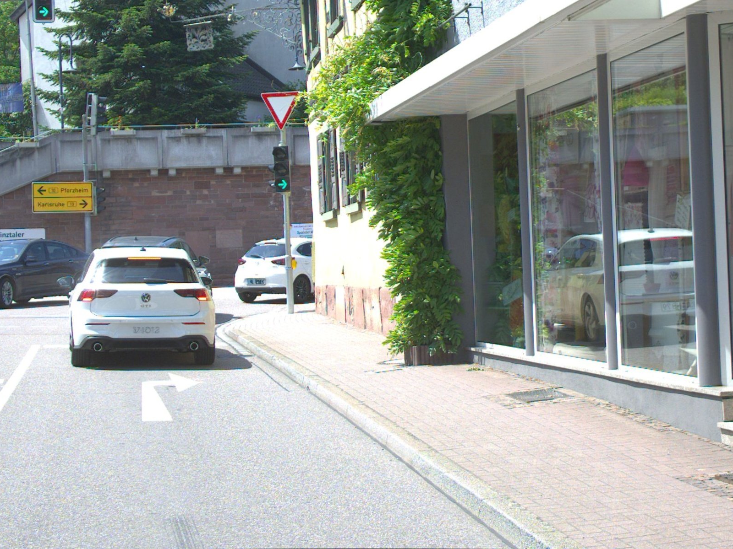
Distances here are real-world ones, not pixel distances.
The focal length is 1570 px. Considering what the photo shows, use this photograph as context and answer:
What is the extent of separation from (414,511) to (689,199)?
4.04m

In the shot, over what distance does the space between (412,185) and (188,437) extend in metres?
5.33

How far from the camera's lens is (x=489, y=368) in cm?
1544

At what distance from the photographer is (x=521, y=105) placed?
48.4 feet

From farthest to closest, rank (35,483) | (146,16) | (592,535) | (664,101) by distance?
1. (146,16)
2. (664,101)
3. (35,483)
4. (592,535)

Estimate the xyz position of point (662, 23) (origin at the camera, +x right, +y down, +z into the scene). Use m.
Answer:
(1.92, -1.61, 10.15)

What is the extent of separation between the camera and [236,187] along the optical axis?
54016 mm

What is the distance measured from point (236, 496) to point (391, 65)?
7849 millimetres

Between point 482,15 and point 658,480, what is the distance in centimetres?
710

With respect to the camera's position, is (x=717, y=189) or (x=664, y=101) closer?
(x=717, y=189)

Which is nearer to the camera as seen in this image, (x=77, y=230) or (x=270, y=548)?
(x=270, y=548)

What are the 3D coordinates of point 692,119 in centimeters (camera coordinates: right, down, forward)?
(261, -123, 1256)

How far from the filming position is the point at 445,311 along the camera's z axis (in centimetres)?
1629

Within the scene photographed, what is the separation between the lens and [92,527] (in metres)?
8.38

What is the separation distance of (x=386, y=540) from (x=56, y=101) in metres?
62.8

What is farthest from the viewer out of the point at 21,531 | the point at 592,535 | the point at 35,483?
the point at 35,483

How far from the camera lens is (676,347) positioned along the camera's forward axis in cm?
1193

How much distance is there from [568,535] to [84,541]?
248cm

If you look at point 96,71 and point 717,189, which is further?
point 96,71

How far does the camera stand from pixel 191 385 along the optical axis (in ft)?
54.1

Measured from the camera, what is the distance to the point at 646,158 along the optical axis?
12.8 m

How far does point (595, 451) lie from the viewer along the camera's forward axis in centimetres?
998

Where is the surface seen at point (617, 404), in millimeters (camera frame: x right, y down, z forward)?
(1915, 989, 12009)
